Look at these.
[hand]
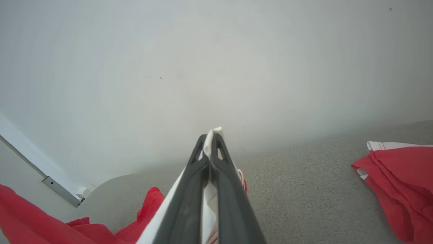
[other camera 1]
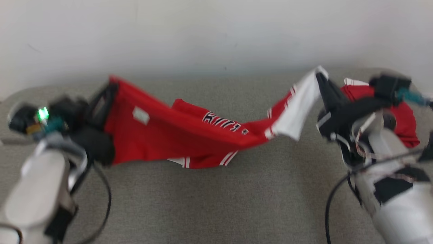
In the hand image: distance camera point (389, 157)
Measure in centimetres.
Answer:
22.6 cm
